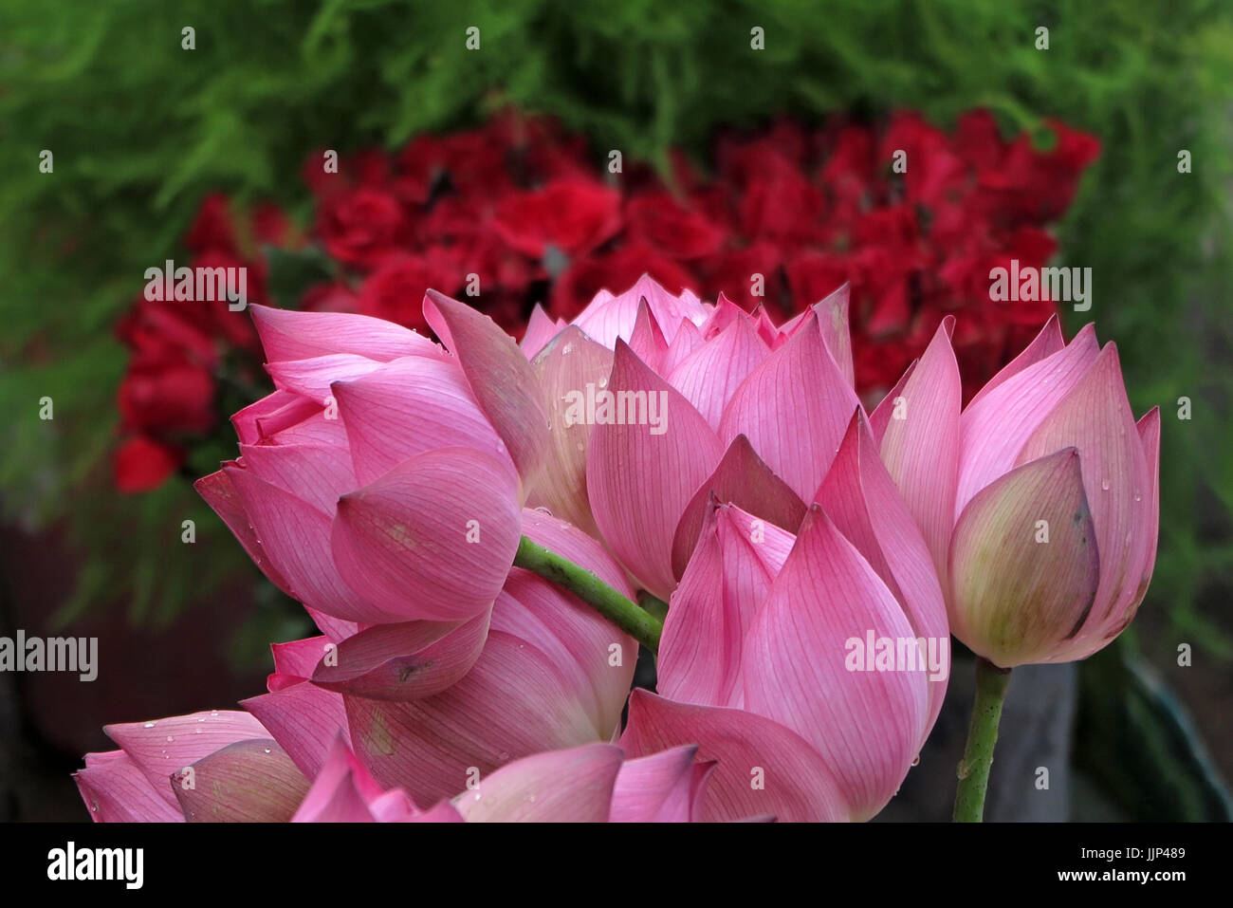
- Give me the depth of the thick flower stem at pixel (x=981, y=742). Report lengths in cm.
- 48.2cm or so.
- Tell me the distance from the viewpoint to the bouquet of lotus flowers at pixel (x=646, y=545). Report lengths in cm.
- About 48.4cm.
- Report the depth value at the point at (x=369, y=734). Report lengths in cm.
- Roughly 45.0cm.
- distance camera the point at (x=653, y=498)
Report lengths in cm.
- The depth is 47.4cm.
- At what distance from the camera does the point at (x=688, y=491) appear, in cm?
- Close to 47.3cm.
- From the camera, how far is the point at (x=1097, y=405), in cm?
- Looks like 45.4cm.
